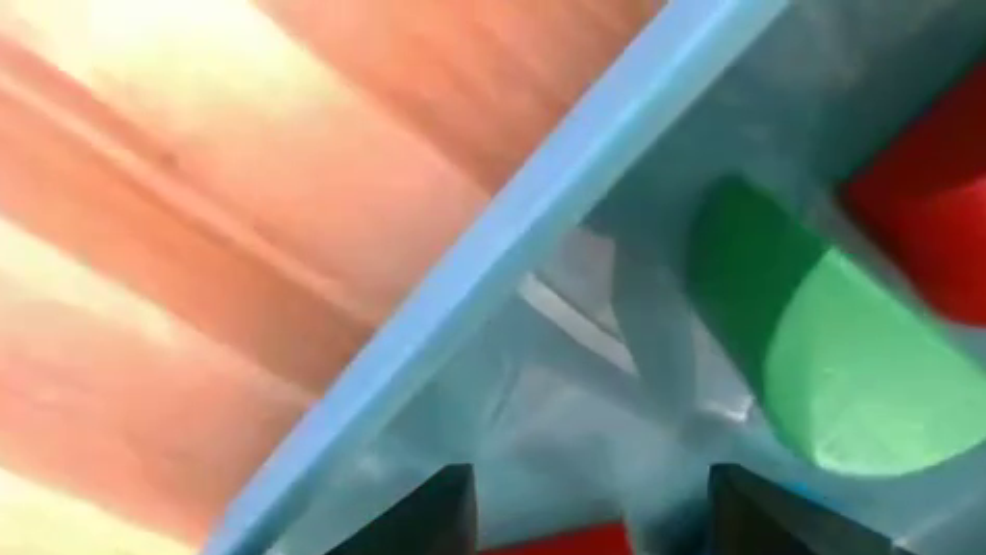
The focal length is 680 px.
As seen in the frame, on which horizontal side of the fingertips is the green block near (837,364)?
right

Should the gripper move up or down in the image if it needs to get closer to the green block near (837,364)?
up

